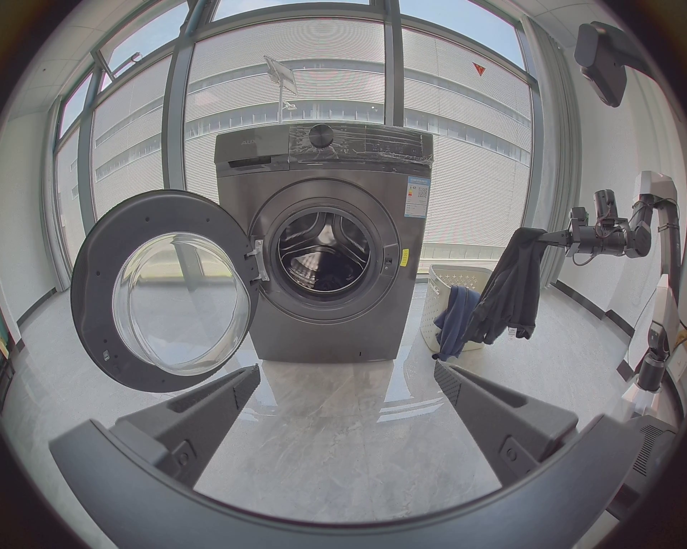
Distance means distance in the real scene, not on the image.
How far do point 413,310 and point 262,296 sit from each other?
2.912 ft

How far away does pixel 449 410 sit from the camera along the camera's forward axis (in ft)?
1.71

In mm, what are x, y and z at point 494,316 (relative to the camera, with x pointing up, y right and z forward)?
(-100, 355, 355)

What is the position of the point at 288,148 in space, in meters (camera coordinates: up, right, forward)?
(0.308, -0.133, 0.390)

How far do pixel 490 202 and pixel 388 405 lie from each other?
1.67 meters

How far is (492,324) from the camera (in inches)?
14.77

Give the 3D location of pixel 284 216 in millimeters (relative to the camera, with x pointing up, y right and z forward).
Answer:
(157, -156, 479)

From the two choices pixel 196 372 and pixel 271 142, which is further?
pixel 271 142

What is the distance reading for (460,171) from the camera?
3.715 ft

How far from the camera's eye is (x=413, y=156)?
40.8 cm

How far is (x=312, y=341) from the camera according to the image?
0.67 m

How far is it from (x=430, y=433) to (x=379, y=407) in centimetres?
19.9

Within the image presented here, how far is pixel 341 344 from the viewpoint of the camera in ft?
2.22

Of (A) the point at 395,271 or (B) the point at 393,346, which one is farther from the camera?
(B) the point at 393,346

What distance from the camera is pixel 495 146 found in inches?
40.59

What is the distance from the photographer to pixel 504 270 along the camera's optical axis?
34.4 centimetres

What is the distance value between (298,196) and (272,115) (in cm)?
97.0

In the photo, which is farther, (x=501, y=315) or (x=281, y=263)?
(x=281, y=263)

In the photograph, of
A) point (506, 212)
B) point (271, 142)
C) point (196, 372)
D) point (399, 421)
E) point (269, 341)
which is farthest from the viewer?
point (506, 212)

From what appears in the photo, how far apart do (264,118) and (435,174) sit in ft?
3.97

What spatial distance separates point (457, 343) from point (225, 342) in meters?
0.77

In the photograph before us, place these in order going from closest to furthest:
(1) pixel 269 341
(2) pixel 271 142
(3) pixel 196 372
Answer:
(3) pixel 196 372 < (2) pixel 271 142 < (1) pixel 269 341

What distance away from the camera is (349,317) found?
2.050 feet
